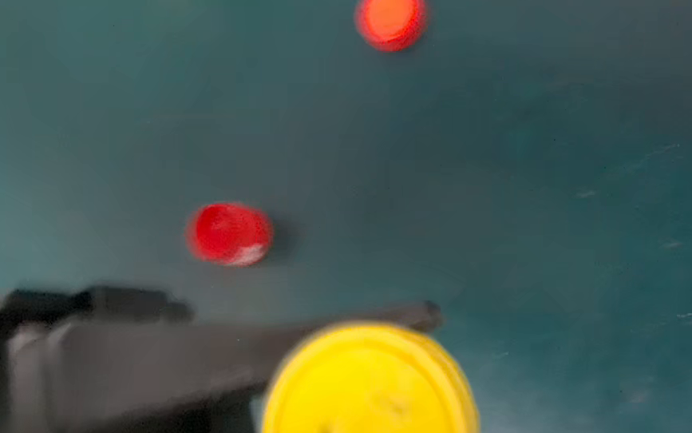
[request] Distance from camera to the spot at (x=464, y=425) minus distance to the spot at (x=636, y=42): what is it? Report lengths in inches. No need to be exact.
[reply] -7 inches
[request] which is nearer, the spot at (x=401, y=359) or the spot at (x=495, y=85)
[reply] The spot at (x=401, y=359)
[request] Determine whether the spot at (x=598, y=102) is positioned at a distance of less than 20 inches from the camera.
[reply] Yep
